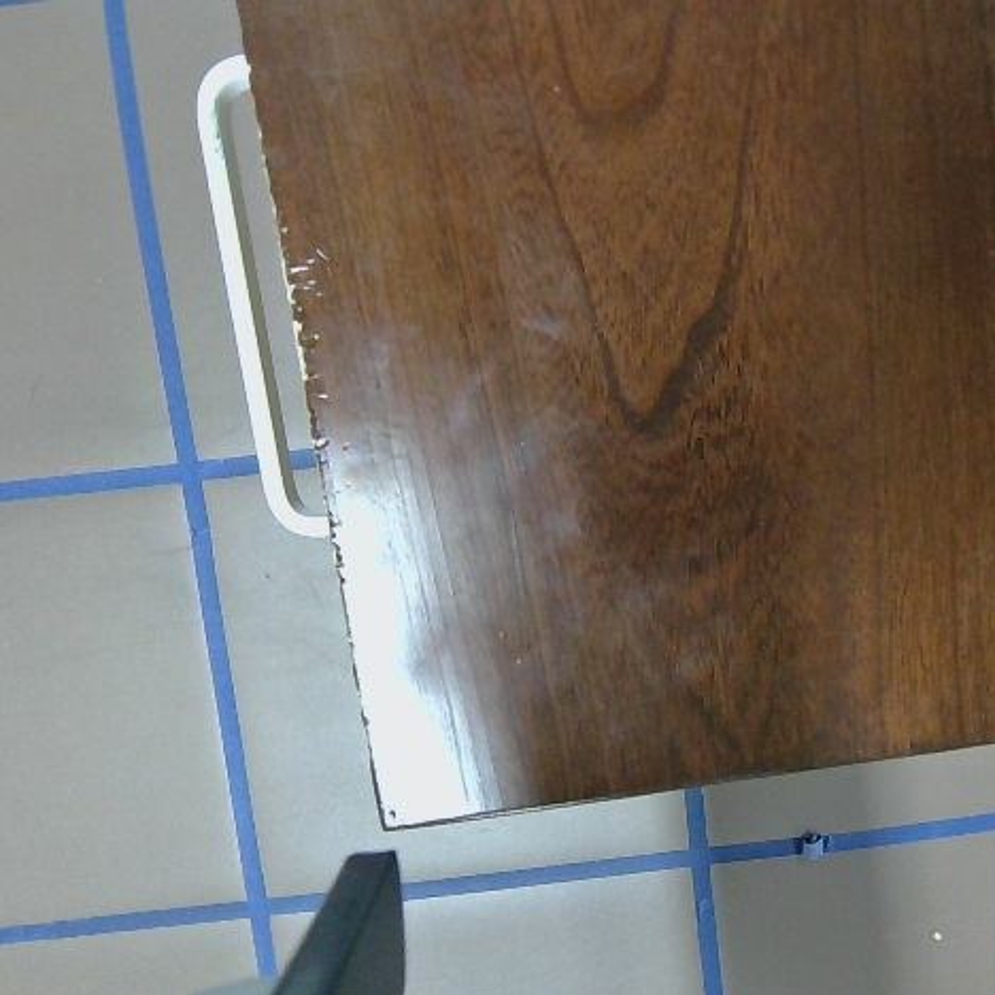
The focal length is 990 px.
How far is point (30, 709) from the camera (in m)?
0.517
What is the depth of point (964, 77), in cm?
28.8
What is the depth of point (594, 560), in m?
0.303
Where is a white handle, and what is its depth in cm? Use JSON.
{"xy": [226, 79], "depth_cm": 33.3}
